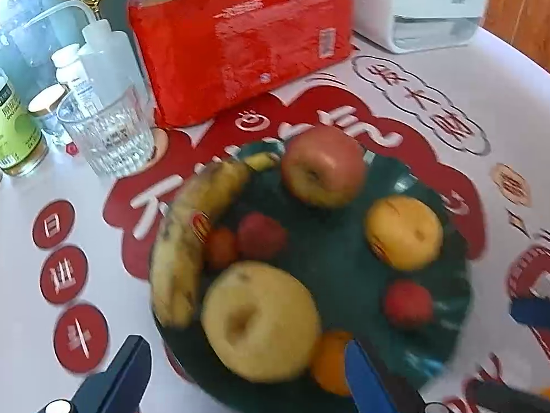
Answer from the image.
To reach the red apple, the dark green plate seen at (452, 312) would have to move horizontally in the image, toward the left.
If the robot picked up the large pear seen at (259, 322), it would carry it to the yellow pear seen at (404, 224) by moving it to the right in the frame.
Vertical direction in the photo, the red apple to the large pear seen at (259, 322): down.
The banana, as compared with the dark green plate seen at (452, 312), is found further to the left in the image.
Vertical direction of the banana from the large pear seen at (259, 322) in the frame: up
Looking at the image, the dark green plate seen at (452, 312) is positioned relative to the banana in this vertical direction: down.
